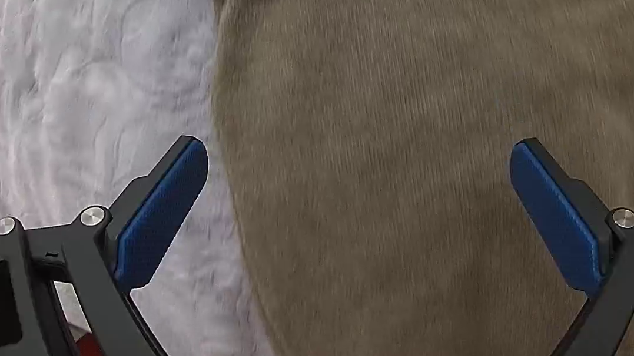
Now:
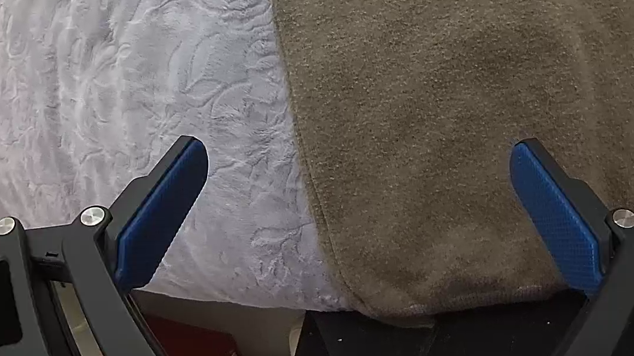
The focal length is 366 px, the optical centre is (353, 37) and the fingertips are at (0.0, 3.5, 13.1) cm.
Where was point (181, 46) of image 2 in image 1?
[106, 125]
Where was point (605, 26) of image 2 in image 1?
out of view
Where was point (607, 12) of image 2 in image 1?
out of view
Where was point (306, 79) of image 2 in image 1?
[257, 210]
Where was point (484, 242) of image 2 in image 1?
out of view
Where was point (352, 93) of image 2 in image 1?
[316, 233]
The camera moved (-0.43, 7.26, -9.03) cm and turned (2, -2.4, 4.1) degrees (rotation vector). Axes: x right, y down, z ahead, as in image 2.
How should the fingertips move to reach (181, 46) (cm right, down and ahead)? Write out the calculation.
In image 1: (106, 125)
Lens distortion: too large to triangulate
Depth ≈ 30.1 cm
Right of the camera ≈ -15.4 cm
Down from the camera ≈ 0.9 cm
Offset = (right, down, depth) - fingertips = (-15.4, 0.9, 30.1) - (0.0, 3.5, 13.1) = (-15.4, -2.6, 17.0) cm
If I closed now, would that point be between the fingertips? no
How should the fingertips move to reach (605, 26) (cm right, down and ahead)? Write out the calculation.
In image 1: out of view, so can't triangulate
Depth ≈ 22.6 cm
Right of the camera ≈ 18.8 cm
Down from the camera ≈ -0.8 cm
Offset = (right, down, depth) - fingertips = (18.8, -0.8, 22.6) - (0.0, 3.5, 13.1) = (18.8, -4.3, 9.5) cm
If I closed now, would that point be between the fingertips? no
